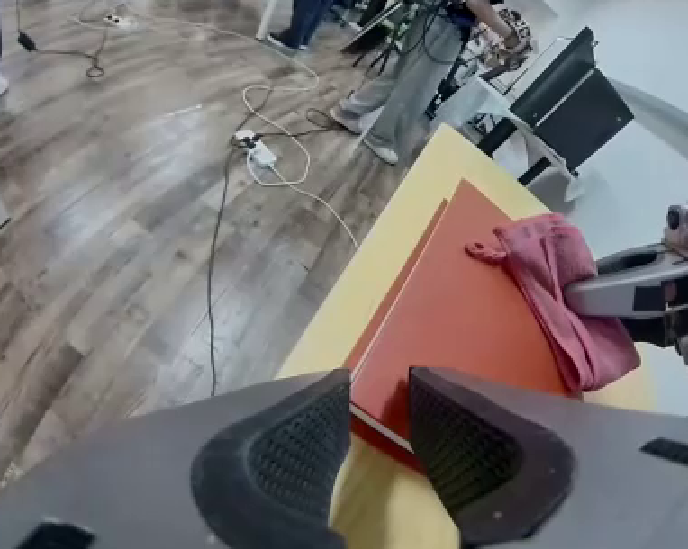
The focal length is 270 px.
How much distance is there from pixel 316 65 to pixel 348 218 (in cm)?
165.7

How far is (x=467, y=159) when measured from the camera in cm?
42.5

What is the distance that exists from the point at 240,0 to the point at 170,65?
192.1 cm

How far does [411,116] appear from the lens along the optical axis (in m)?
1.33

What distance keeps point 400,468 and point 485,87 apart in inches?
66.92

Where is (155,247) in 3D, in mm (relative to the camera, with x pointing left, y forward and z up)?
(604, 794, 69)

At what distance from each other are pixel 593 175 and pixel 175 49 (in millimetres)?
2756

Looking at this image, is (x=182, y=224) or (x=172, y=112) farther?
(x=172, y=112)

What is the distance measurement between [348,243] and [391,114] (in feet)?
2.72

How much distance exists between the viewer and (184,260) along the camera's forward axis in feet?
2.72

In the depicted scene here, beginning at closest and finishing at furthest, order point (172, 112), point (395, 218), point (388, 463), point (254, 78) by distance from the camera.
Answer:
point (388, 463)
point (395, 218)
point (172, 112)
point (254, 78)

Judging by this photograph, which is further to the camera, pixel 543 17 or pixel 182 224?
pixel 543 17

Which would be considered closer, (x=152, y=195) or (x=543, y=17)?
(x=152, y=195)

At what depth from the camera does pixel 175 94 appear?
3.522 feet

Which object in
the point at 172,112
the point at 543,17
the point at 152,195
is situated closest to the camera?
the point at 152,195

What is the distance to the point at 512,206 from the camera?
16.20 inches

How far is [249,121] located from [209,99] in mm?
247

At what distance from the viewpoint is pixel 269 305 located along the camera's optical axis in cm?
90.4

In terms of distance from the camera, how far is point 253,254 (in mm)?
951

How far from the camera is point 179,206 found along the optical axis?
2.910ft

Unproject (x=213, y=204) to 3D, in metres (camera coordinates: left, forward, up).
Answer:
(0.493, 0.957, 0.250)

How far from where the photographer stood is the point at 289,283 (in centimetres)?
97.1

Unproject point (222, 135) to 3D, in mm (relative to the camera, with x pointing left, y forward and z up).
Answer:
(574, 1107, 616)
